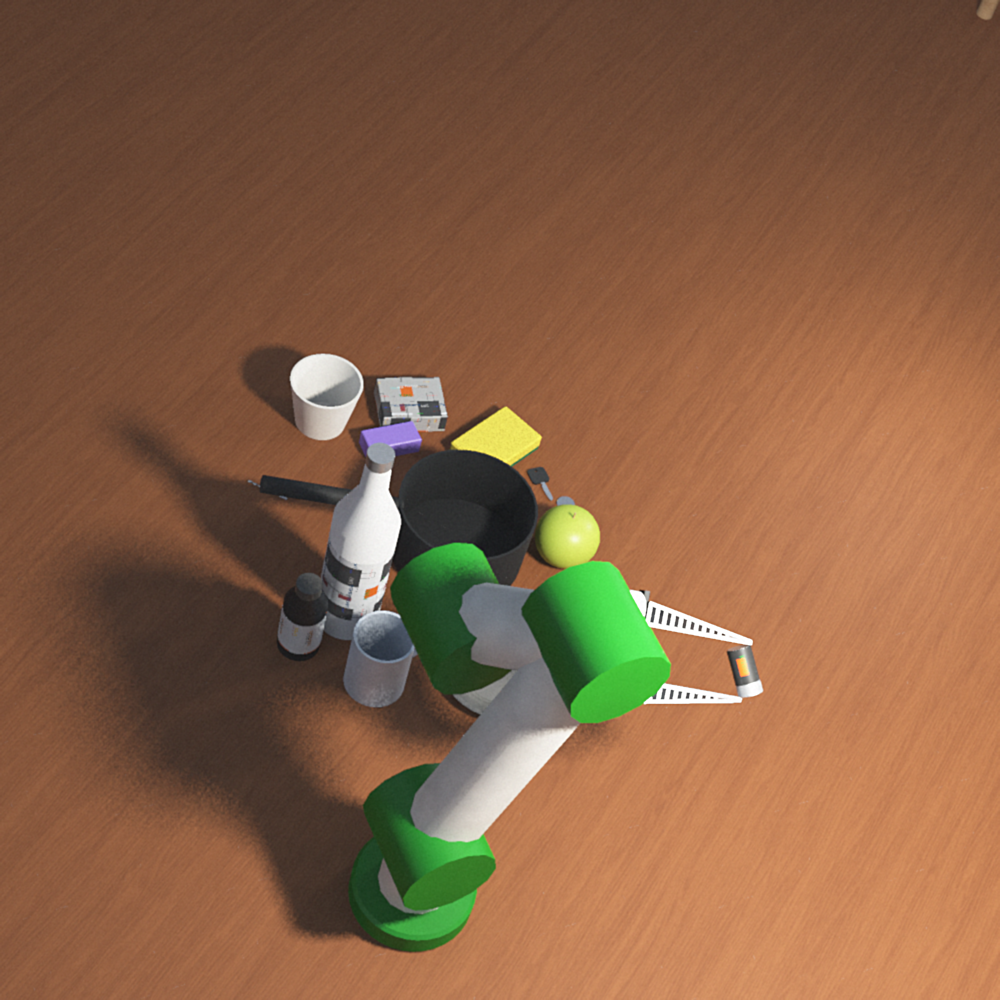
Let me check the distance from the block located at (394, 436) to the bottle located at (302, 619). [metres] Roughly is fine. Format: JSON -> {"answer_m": 0.4}
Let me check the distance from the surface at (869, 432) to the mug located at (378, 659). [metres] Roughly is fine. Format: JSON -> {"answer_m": 0.8}
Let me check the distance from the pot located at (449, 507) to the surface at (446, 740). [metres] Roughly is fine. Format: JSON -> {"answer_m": 0.3}
